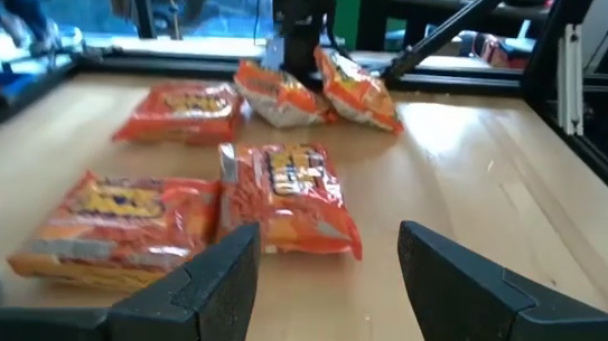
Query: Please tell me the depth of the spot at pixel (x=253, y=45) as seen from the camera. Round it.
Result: approximately 70 centimetres
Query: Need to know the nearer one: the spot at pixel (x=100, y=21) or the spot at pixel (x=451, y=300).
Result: the spot at pixel (x=451, y=300)
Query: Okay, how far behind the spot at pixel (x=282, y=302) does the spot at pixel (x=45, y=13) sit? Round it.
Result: approximately 238 centimetres
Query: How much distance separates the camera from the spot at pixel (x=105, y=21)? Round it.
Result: approximately 289 centimetres
